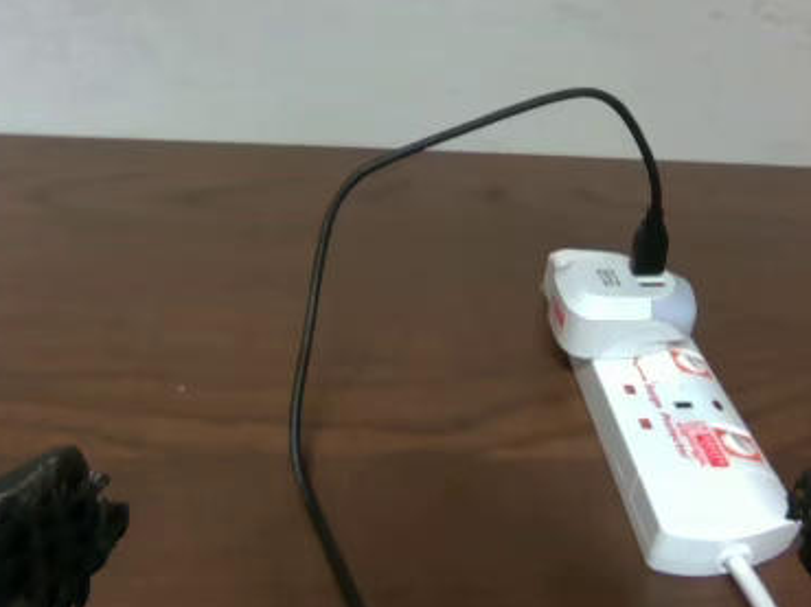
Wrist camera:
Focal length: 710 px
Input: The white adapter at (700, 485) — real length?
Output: 15.4 cm
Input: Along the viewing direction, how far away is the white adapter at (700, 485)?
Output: 28.5 cm
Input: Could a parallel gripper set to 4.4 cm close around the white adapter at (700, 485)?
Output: no
